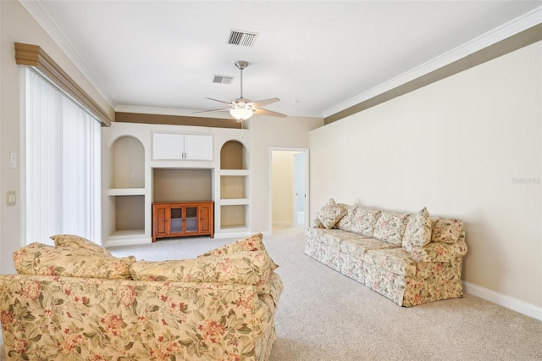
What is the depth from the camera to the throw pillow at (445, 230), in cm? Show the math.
Opposite edges: (431, 230), (462, 230)
Physical span across the view ≈ 33.9 cm
Apparent span = 462 − 431 = 31 px
Focal length ≈ 290 px
Distance from the camera = focal length × physical span / apparent span = 290 × 33.9 / 31 = 317.1 cm
